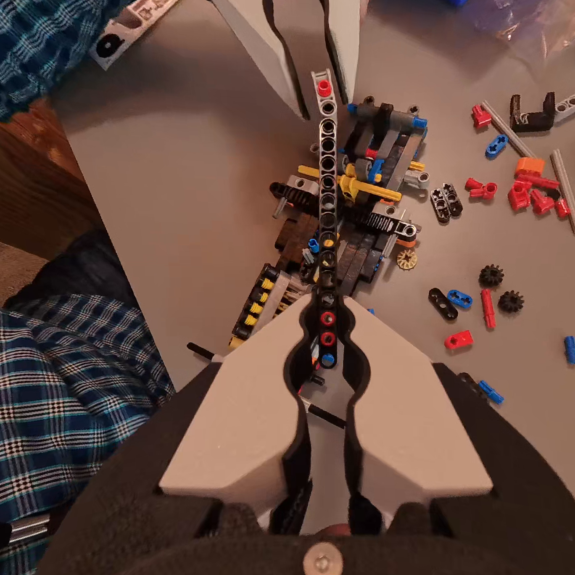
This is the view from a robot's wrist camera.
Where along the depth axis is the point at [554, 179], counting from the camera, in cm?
20.5 cm.
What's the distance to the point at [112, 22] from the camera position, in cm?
35.9 cm.
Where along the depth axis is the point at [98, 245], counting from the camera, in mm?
428 mm.
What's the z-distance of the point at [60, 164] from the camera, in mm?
587 mm.
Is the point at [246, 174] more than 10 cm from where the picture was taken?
Yes.
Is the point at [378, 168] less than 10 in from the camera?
Yes.
